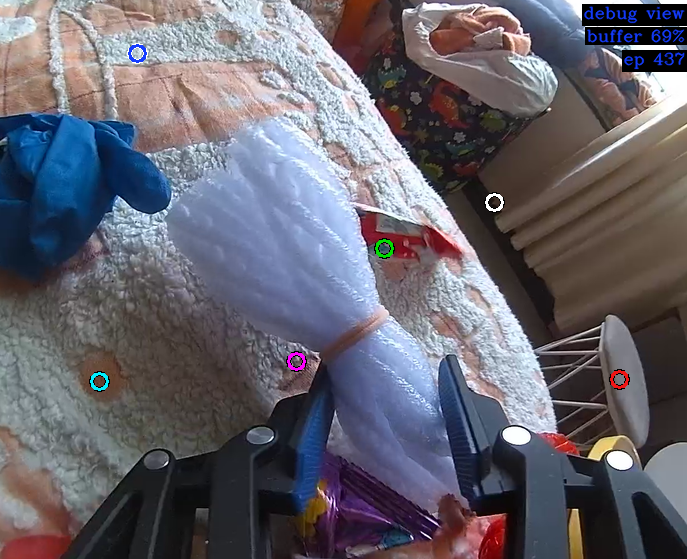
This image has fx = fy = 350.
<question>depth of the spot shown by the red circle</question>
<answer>564 mm</answer>
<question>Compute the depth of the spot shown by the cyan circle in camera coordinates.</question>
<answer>88 mm</answer>
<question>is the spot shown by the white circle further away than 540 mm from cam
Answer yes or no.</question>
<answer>yes</answer>
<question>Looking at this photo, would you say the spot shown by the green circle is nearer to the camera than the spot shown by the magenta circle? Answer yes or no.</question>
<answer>no</answer>
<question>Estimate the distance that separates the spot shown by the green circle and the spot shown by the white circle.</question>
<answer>1259 mm</answer>
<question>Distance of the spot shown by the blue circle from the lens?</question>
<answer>134 mm</answer>
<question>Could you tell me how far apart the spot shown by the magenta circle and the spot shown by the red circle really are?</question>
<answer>770 mm</answer>
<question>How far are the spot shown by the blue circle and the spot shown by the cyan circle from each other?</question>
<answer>161 mm</answer>
